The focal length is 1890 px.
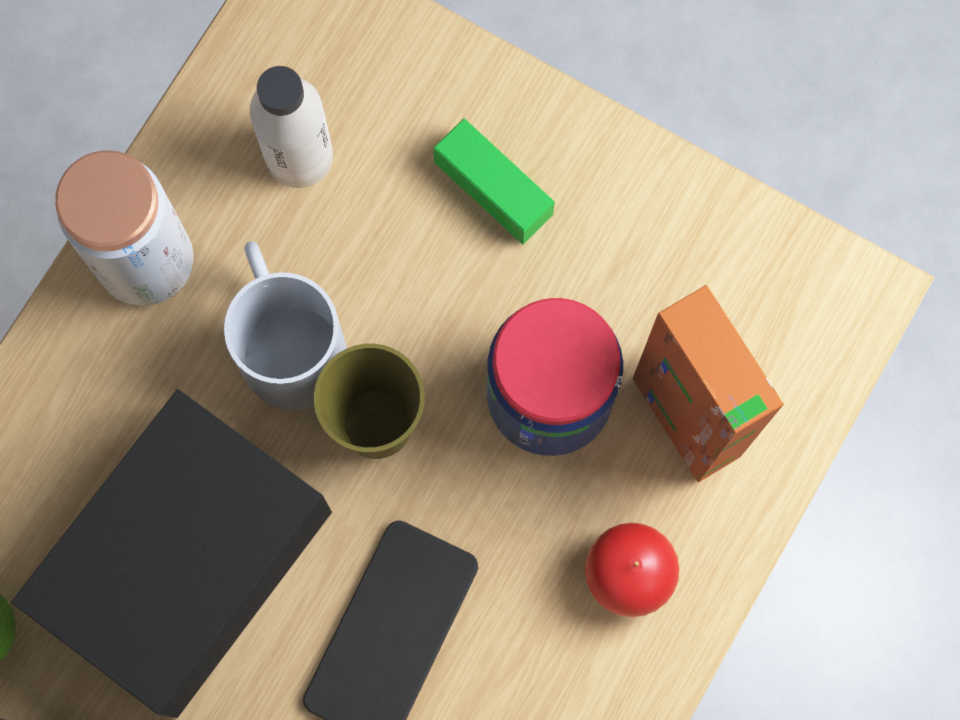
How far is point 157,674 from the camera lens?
1.203m

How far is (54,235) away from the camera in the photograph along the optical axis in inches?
90.57

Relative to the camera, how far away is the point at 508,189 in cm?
132.4

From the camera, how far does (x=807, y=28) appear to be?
2.359 metres

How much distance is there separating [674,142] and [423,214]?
0.623 feet

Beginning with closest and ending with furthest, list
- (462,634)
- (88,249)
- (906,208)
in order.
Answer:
1. (88,249)
2. (462,634)
3. (906,208)

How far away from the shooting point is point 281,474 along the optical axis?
4.038ft

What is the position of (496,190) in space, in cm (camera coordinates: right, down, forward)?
(1.2, -11.9, 132.4)

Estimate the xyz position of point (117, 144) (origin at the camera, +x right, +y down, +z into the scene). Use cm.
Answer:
(-44.7, -26.6, 232.6)

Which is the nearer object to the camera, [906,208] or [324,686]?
[324,686]

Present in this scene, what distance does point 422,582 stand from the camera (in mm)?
1292

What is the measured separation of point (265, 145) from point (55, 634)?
354 millimetres

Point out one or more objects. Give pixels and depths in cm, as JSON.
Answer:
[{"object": "jar", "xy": [124, 227], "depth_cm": 119.7}, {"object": "cup", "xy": [369, 399], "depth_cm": 132.4}]

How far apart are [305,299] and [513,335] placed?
0.169 meters

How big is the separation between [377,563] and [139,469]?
0.585ft

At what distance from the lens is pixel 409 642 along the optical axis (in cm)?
128.3

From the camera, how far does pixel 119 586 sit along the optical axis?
1.215 m

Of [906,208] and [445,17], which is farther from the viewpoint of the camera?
[906,208]
